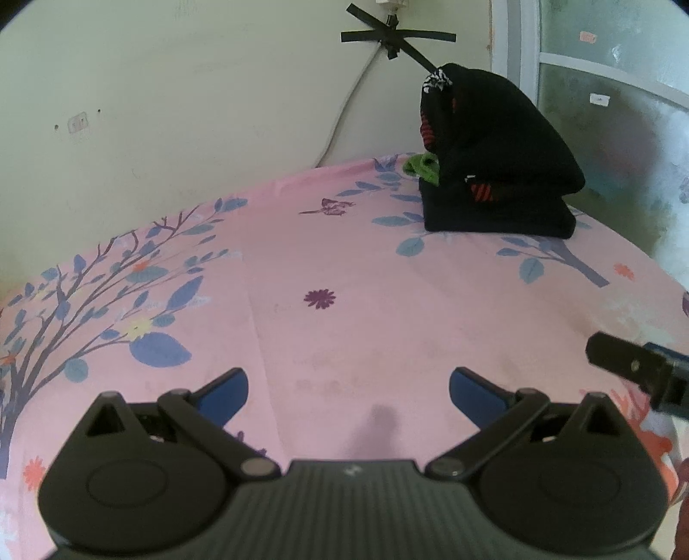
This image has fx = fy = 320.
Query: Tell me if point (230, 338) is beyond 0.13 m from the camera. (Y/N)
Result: Y
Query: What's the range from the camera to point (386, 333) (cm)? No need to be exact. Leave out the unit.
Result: 23
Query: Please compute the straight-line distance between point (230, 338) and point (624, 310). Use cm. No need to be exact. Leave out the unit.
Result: 36
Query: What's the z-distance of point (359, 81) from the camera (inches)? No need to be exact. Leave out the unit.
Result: 17
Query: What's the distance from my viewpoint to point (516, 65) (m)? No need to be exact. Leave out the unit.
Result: 0.39
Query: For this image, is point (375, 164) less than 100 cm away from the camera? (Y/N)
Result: Y
